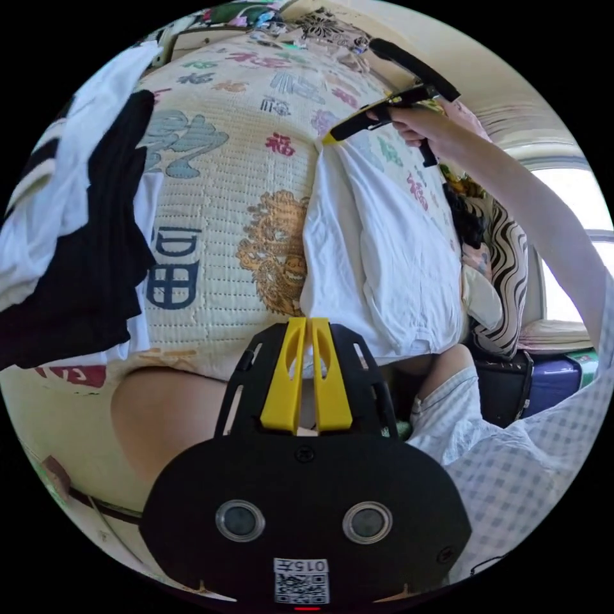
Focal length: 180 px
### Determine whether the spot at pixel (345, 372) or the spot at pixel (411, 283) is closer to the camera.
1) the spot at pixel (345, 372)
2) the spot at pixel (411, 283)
1

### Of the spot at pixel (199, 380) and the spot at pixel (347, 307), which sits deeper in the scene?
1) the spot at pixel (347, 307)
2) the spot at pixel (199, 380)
1

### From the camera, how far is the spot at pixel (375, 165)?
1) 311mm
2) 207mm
1

